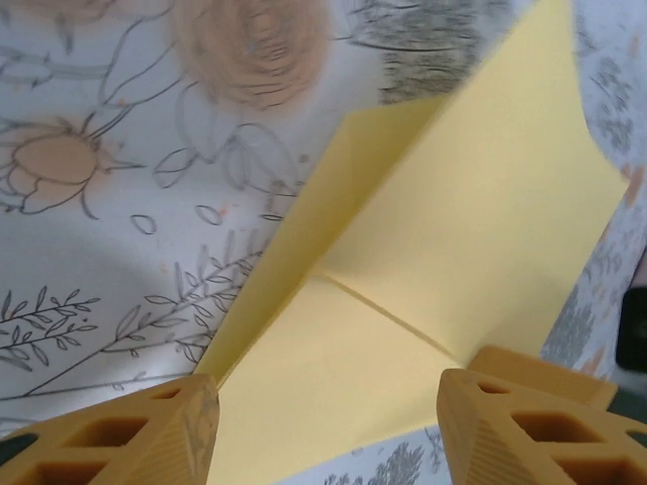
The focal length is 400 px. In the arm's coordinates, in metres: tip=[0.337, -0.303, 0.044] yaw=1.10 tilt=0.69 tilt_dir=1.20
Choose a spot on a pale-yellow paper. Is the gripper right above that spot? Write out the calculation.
Pale-yellow paper: at (321, 356)
Where the gripper would land: (258, 332)
Offset right in the picture ≈ 0.019 m
Offset up in the picture ≈ -0.015 m
Picture right, in the arm's axes = (cos(yaw), sin(yaw)) = (cos(1.10), sin(1.10)) = (0.454, 0.891)
Picture up, in the arm's axes = (-sin(yaw), cos(yaw)) = (-0.891, 0.454)
Move = offset right · picture right + offset up · picture up = 0.019 · (0.454, 0.891) + (-0.015) · (-0.891, 0.454) = (0.022, 0.010) m
Goal = tip + move = (0.337, -0.303) + (0.022, 0.010) = (0.359, -0.293) m
Length of the move = √(0.022² + 0.010²) = 0.024 m
Lined up (within 0.02 m)? 0.024 ≥ 0.02, so no
